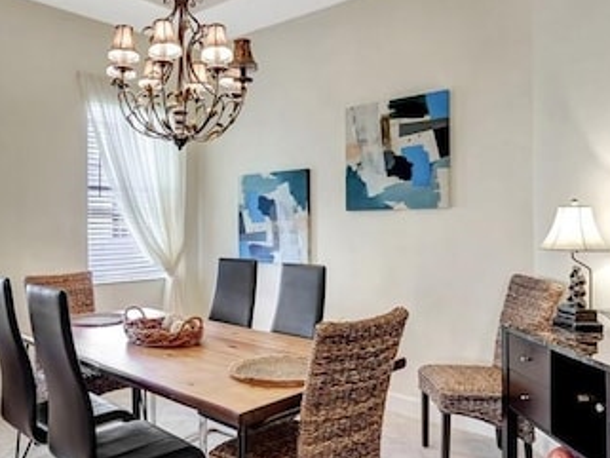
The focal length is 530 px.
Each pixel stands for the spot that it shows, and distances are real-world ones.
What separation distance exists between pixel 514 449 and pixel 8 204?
353 cm

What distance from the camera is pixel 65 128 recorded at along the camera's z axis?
399 cm

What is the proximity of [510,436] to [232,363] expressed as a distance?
1502 mm

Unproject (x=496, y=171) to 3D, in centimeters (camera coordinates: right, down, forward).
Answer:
(117, -36, 352)

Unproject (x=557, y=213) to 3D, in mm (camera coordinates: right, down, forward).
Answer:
(1265, -77, 2908)

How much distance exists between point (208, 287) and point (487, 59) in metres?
3.09

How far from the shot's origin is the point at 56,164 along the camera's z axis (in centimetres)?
393

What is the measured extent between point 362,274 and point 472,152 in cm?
116

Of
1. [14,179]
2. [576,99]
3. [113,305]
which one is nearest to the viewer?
[576,99]

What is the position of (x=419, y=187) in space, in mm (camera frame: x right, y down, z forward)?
(753, -286, 3775)

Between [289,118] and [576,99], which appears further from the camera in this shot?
[289,118]

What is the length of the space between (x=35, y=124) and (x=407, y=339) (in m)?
3.15

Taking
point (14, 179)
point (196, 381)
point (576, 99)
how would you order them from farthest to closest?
point (14, 179), point (576, 99), point (196, 381)

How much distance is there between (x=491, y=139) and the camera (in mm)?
3533

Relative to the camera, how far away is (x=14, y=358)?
85.3 inches

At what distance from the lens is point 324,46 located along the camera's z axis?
4.27m

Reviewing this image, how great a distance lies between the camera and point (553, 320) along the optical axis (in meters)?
2.78

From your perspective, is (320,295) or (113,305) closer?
(320,295)

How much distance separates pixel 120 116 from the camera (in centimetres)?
437

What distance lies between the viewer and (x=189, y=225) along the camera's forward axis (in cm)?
507

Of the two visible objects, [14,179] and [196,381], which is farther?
[14,179]

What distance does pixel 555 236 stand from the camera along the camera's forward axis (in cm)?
281

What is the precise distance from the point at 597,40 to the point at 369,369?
2.24m
